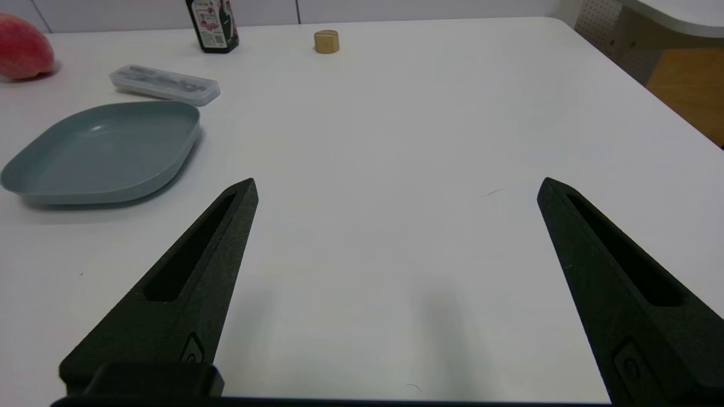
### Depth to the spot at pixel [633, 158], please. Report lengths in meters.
0.301m

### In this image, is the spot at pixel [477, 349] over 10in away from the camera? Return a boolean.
false

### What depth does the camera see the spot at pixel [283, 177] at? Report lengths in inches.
11.7in

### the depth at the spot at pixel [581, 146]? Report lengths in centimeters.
31.6cm

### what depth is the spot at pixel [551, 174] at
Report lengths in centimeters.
28.9cm

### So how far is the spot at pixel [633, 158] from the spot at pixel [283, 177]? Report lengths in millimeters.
289mm

